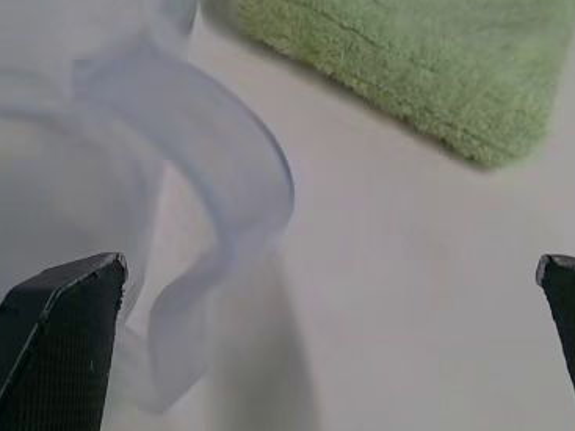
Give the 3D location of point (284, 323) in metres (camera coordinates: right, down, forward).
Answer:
(-0.001, 0.029, 0.168)

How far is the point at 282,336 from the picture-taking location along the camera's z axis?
0.165 metres

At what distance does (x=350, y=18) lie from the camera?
0.225 meters

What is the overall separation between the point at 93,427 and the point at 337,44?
0.169m

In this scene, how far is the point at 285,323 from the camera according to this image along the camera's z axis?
0.551ft

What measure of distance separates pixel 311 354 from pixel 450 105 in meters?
0.107

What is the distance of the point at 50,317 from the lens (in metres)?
0.069

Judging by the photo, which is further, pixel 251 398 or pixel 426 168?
pixel 426 168

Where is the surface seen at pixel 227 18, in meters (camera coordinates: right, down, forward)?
(-0.023, -0.077, 0.243)

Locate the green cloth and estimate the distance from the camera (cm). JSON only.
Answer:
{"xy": [412, 14], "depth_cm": 23.5}

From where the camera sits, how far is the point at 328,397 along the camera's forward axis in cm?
15.9

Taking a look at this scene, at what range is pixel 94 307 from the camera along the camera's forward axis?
0.277 feet

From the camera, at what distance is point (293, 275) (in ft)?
0.584

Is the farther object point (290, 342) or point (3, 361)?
point (290, 342)

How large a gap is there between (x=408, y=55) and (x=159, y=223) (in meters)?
0.111

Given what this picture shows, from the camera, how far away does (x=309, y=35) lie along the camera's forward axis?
218mm

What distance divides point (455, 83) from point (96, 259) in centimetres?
16.7
